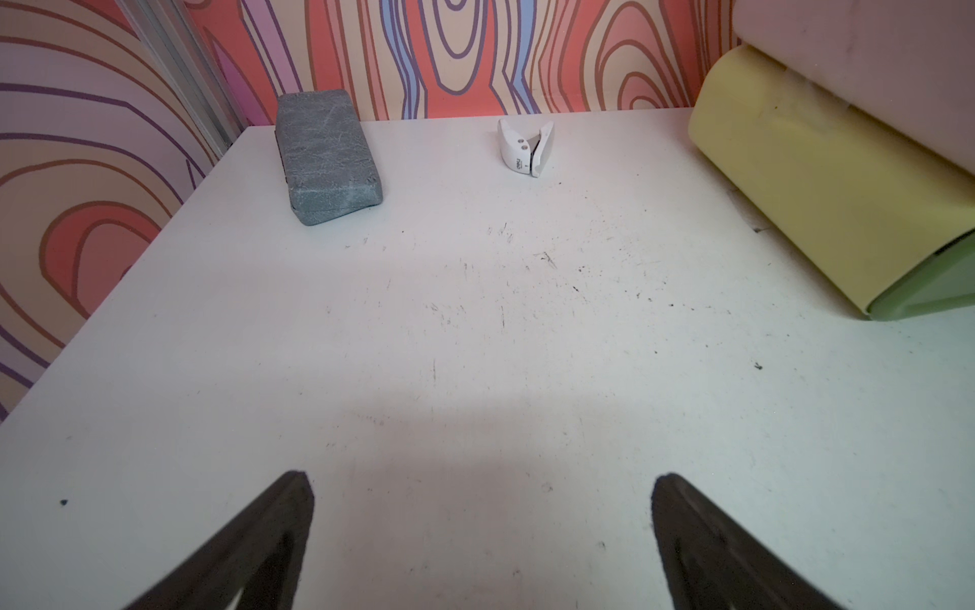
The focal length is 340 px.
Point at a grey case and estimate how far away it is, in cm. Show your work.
Position in the image: (328, 157)
Edges: (282, 163), (367, 144)
Apparent size = √((367 − 282)² + (163 − 144)²) = 87 px
Physical size ≈ 6.8 cm
Distance from the camera = focal length × physical size ÷ apparent size = 340 × 6.8 ÷ 87 = 26.6 cm
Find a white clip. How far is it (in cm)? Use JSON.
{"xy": [527, 148], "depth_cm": 28.9}
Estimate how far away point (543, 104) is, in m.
0.398
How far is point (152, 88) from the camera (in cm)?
31.5
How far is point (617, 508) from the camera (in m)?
0.150
